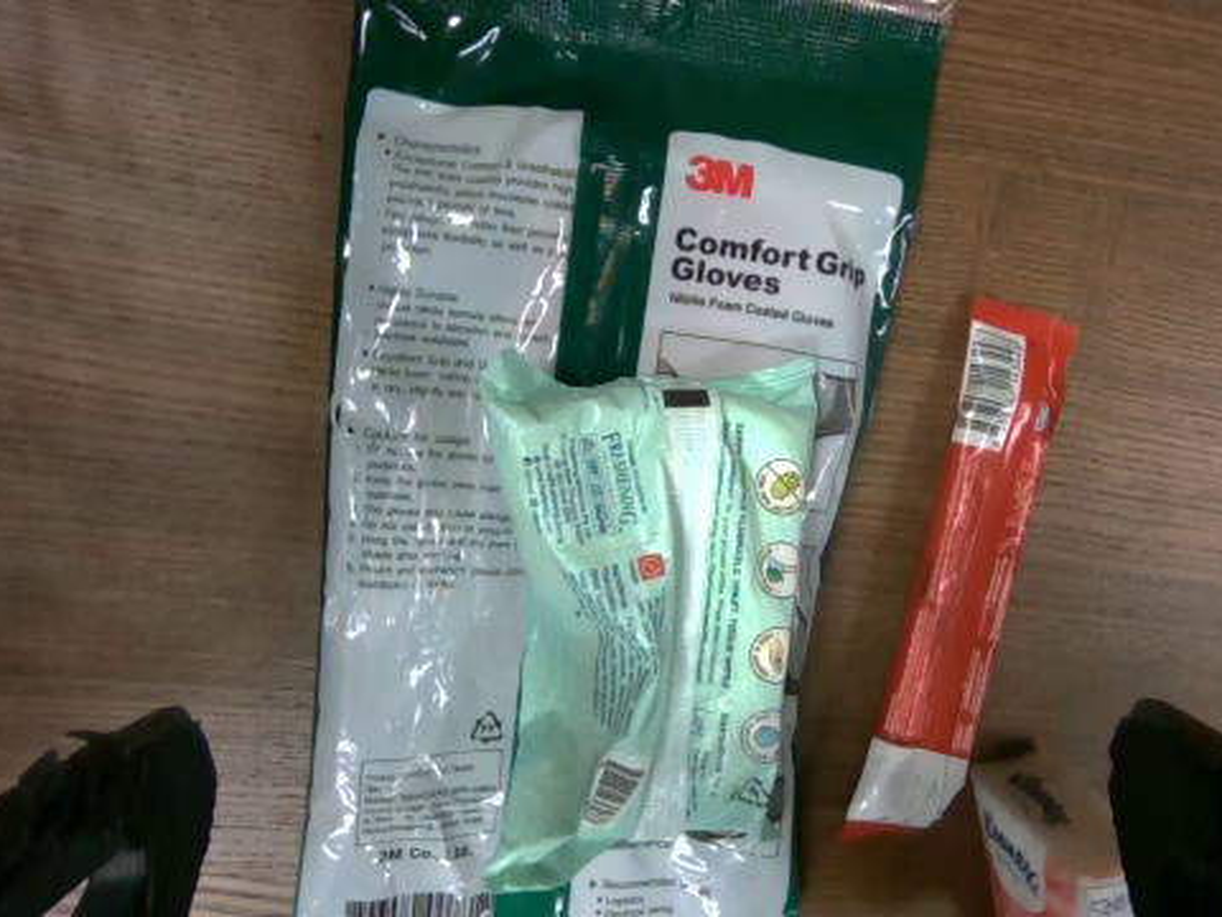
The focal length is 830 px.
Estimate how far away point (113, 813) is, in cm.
6.5
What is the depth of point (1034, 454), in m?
0.22
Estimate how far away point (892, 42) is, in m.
0.21
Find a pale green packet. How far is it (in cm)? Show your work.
Pixel: (655, 467)
Endpoints: (649, 380), (649, 839)
Apparent size = 839 - 380 = 459 px
Real size ≈ 10.8 cm
Depth = focal length * real size / apparent size = 830 * 10.8 / 459 = 19.5 cm
